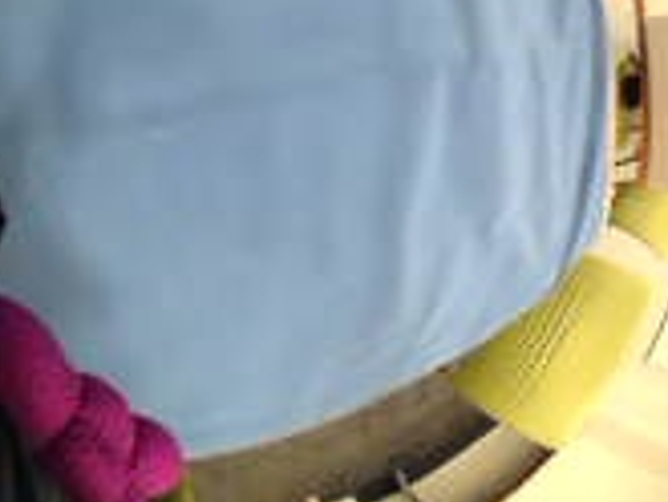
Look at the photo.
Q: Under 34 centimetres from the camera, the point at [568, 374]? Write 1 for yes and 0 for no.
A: 0
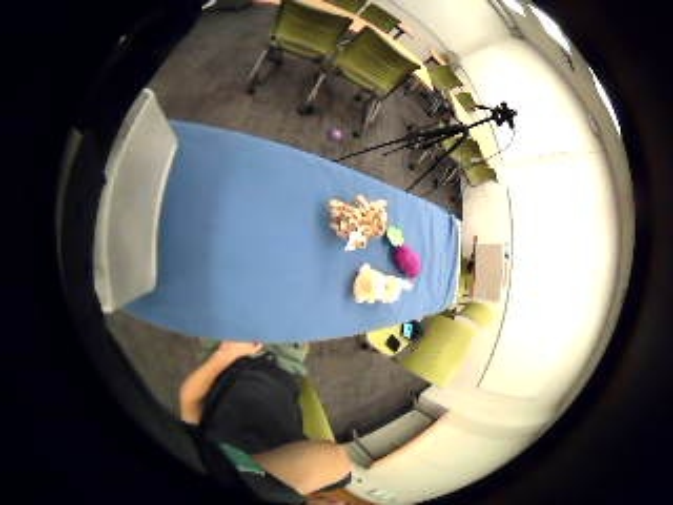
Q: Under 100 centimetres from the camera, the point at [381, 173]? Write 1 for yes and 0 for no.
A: 0
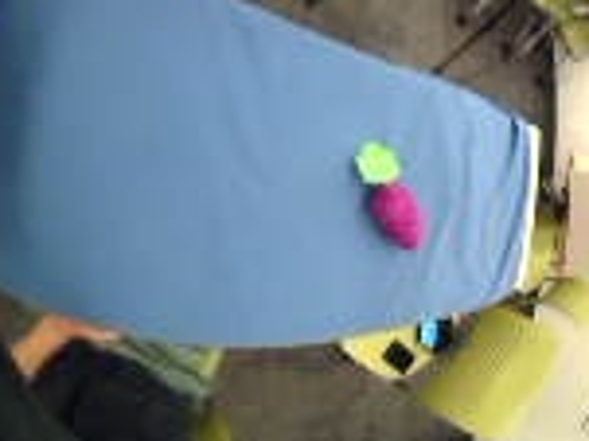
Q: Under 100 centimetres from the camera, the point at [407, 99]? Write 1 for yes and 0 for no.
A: 1
